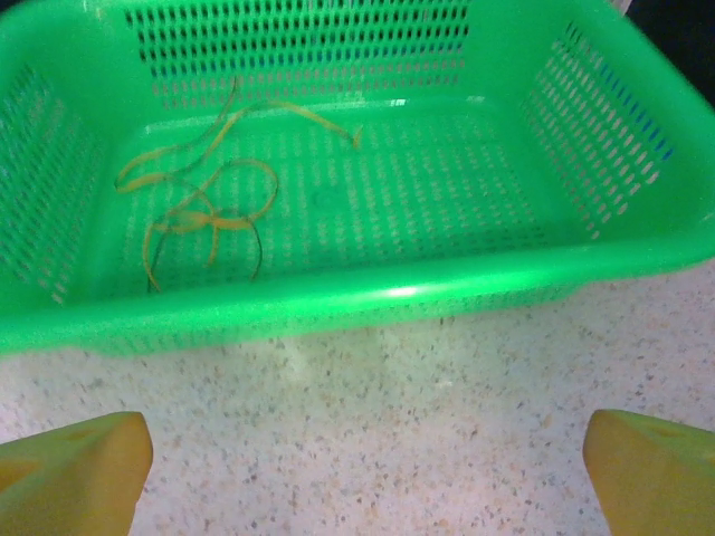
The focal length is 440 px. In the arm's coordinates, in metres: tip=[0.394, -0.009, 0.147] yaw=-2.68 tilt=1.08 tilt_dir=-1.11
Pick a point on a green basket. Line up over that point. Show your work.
Green basket: at (532, 164)
Going straight down, the gripper lands at: (363, 515)
Error right in the image ≈ 0.125 m
Error up in the image ≈ 0.222 m
Image right, in the arm's axes = (cos(yaw), sin(yaw)) = (cos(-2.68), sin(-2.68)) = (-0.895, -0.445)
Image up, in the arm's axes = (-sin(yaw), cos(yaw)) = (0.445, -0.895)
Move = error right × image right + error up × image up = 0.125 × (-0.895, -0.445) + 0.222 × (0.445, -0.895) = (-0.013, -0.254) m
Goal = tip + move = (0.394, -0.009) + (-0.013, -0.254) = (0.381, -0.263) m
Length of the move = √((-0.013)² + (-0.254)²) = 0.254 m
Lined up before the move (within 0.02 m)? 0.254 ≥ 0.02, so no
